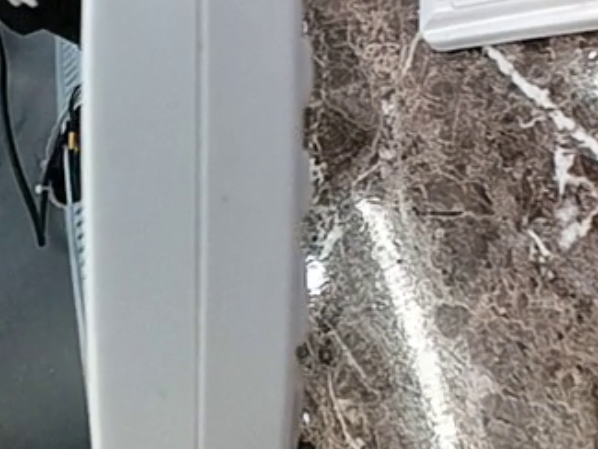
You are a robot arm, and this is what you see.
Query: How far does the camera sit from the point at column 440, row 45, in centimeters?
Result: Around 29.6cm.
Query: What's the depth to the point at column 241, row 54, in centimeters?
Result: 5.1cm from the camera.
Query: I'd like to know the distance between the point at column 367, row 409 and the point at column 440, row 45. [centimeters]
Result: Around 17.7cm, point to point.
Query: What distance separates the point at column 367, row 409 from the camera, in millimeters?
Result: Depth: 291mm.
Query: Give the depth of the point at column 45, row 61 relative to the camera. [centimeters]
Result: 55.9cm.
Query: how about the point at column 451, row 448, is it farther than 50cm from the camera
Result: No
